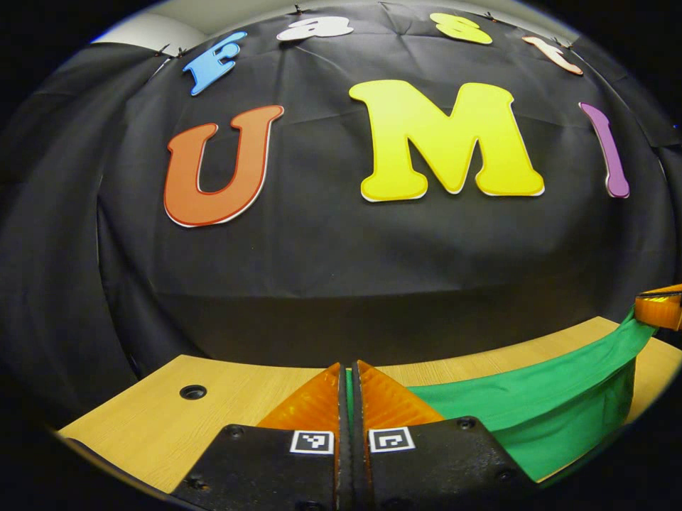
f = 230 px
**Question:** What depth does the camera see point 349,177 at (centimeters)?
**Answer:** 35.9 centimeters

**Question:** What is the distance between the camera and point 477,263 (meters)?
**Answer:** 0.323 meters

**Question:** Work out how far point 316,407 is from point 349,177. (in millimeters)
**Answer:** 358 millimeters

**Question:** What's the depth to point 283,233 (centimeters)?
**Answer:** 37.3 centimeters

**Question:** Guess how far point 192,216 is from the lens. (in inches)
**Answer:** 15.0 inches

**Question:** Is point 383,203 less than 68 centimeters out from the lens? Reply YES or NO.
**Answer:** YES

